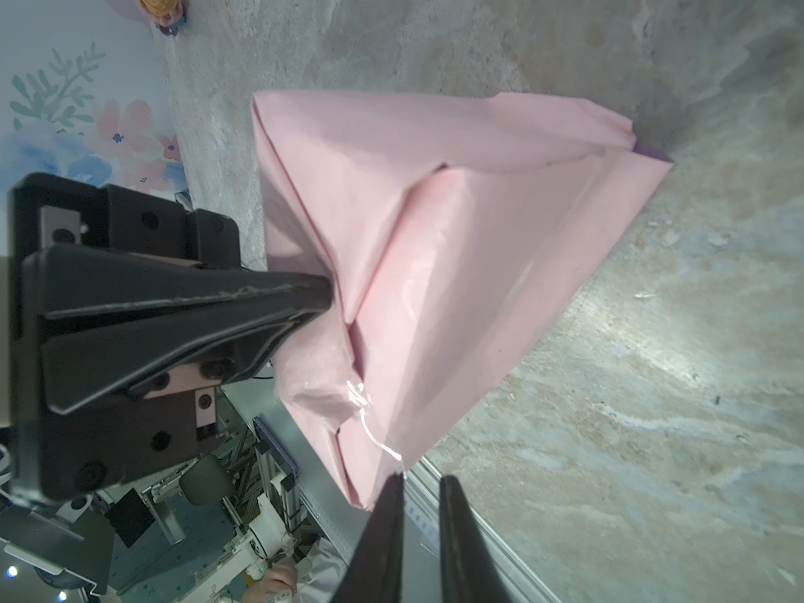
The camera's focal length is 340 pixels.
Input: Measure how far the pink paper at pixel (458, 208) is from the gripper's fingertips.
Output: 7.3 centimetres
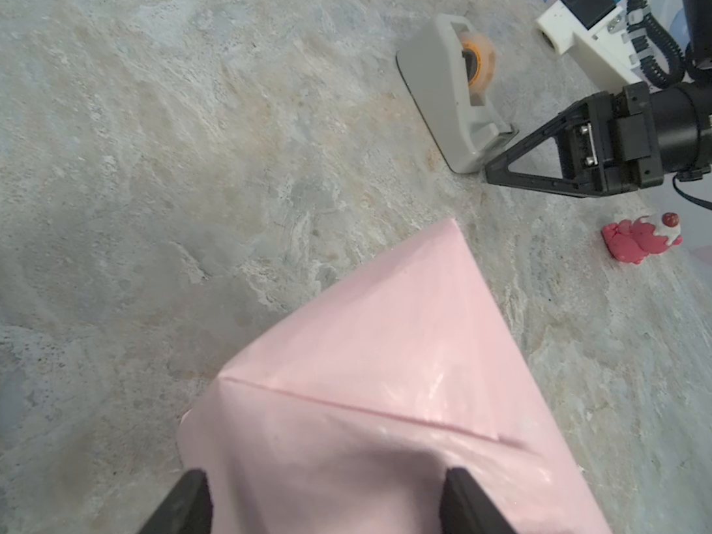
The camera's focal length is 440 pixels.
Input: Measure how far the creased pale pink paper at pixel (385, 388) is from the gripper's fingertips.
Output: 2.4 centimetres
